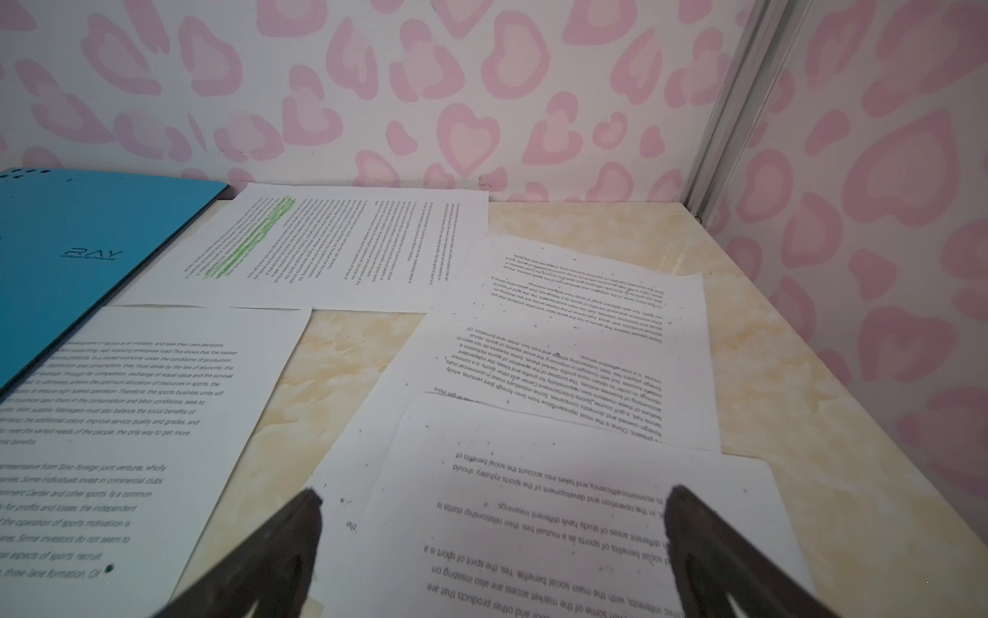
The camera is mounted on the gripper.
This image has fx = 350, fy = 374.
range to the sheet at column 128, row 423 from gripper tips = 0.238 meters.
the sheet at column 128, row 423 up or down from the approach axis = Down.
